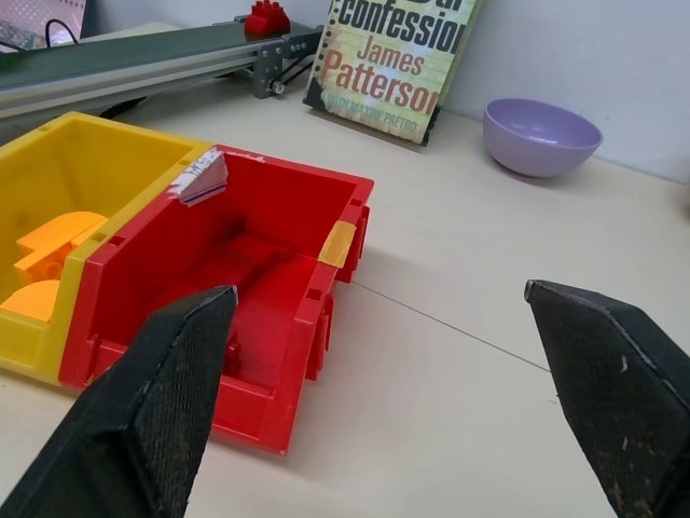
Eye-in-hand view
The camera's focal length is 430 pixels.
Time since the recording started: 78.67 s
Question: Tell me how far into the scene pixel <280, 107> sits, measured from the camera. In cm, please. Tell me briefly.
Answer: In camera coordinates, pixel <280, 107> has a depth of 56.1 cm.

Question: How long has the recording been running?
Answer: 78.67 seconds

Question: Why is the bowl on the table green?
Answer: The bowl isn't green; it's purple.

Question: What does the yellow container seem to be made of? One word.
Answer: Plastic

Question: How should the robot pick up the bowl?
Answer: Grip it gently by the rim, with one finger inside and one outside, and keep it level.

